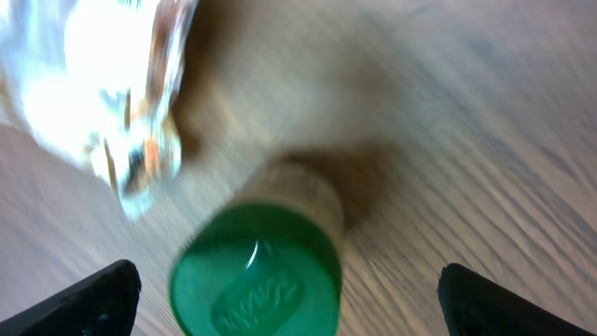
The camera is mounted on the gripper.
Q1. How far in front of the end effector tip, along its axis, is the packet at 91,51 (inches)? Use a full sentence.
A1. The forward distance from the fingertips along the approach axis to the packet at 91,51 is 3.1 in.

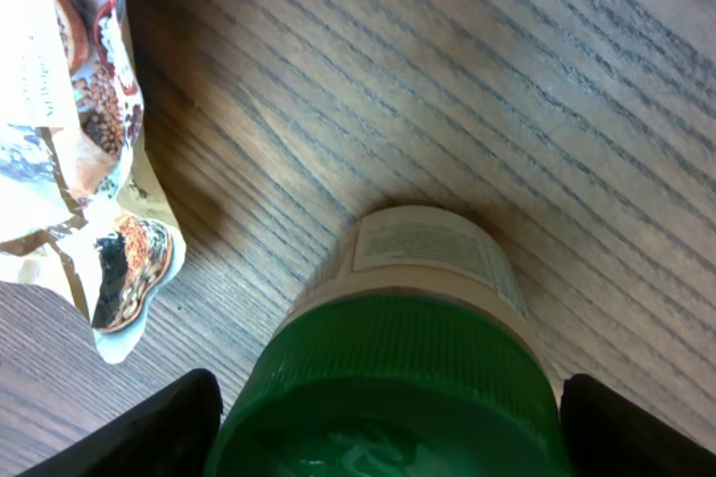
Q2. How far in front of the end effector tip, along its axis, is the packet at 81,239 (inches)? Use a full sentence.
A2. The forward distance from the fingertips along the approach axis to the packet at 81,239 is 2.3 in.

